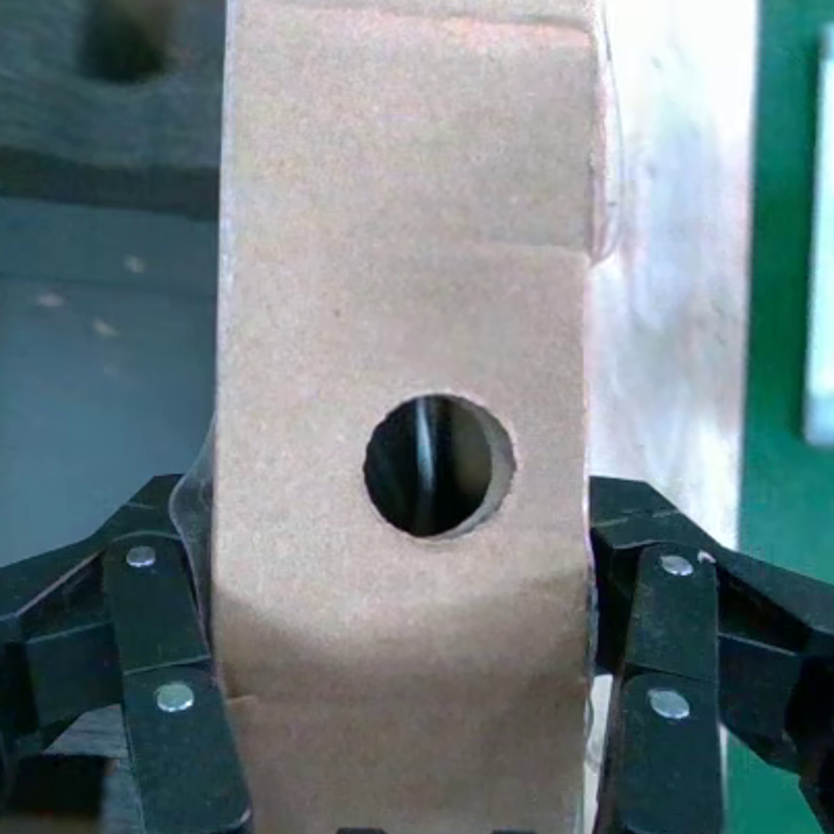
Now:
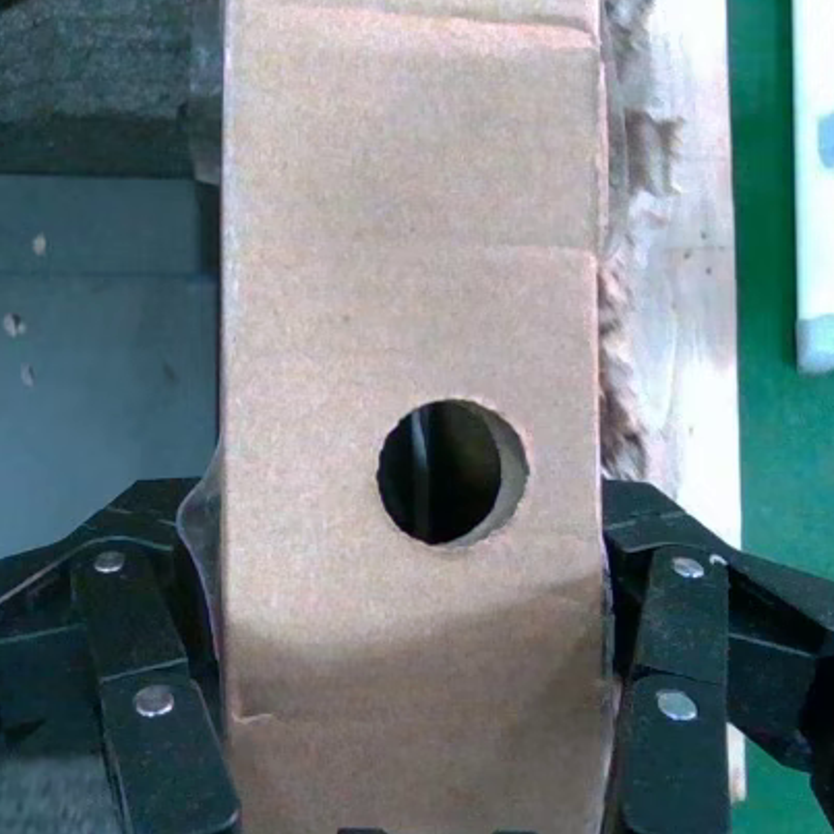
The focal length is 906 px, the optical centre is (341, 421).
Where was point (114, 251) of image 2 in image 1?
[197, 276]
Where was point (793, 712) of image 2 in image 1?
on the gripper
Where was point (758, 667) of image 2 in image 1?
on the gripper
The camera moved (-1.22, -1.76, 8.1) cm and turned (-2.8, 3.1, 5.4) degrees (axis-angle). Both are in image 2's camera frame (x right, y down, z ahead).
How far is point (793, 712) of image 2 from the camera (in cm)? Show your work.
Same point in image 1: it moves with the camera, so can't triangulate
Depth ~ 11.1 cm
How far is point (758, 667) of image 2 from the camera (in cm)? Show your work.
Same point in image 1: it moves with the camera, so can't triangulate
Depth ~ 11.1 cm
